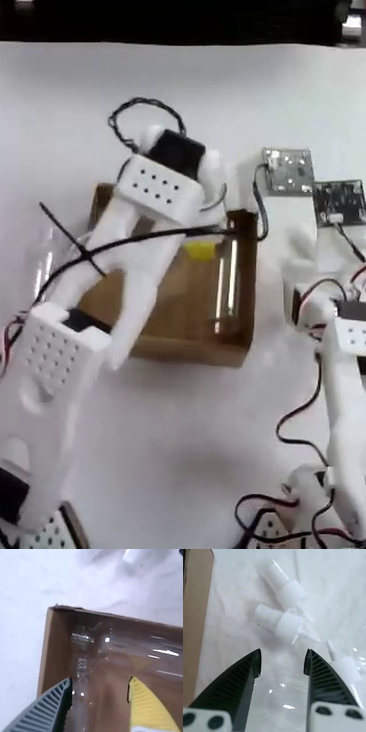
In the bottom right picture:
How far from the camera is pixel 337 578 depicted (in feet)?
0.579

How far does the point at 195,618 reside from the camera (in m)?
0.144

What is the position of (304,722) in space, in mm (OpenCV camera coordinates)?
(28, 77, 162)

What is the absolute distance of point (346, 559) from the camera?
0.588 ft

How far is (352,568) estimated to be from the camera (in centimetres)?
17.8

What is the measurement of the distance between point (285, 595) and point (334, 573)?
6.0 cm

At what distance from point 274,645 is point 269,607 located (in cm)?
3.9

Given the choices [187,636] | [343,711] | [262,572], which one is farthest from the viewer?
[262,572]

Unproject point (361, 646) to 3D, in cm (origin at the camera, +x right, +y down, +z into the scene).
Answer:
(8.7, 0.6, 17.0)

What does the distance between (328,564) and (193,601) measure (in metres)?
0.136

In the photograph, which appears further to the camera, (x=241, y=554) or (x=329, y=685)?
(x=241, y=554)

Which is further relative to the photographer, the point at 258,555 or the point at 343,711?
the point at 258,555

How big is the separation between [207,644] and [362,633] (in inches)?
5.98

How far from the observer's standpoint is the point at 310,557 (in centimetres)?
17.7

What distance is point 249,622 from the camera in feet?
0.552

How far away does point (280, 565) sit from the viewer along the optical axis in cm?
17.5

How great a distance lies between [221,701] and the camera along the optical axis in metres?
0.089

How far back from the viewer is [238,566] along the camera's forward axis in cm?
17.3

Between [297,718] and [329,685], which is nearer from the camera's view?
[329,685]

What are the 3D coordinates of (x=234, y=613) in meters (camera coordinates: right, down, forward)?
(-0.039, -0.027, 0.168)

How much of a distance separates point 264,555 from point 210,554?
0.052m

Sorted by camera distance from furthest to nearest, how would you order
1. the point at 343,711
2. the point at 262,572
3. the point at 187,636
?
the point at 262,572 → the point at 187,636 → the point at 343,711

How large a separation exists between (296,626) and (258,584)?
0.063 metres
